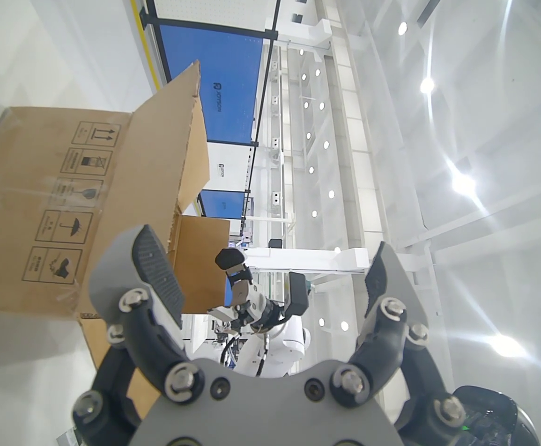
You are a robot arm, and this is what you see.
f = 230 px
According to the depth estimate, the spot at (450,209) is 3.82 m from the camera.
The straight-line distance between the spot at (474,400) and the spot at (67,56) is 2.04 m.
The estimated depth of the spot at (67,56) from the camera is 1.08 m.
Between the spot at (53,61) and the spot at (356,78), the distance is 7.14 m.
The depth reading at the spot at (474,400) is 0.41 m.
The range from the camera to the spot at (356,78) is 5.92 m.
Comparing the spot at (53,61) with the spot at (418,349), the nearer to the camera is the spot at (418,349).
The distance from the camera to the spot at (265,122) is 7.49 m.
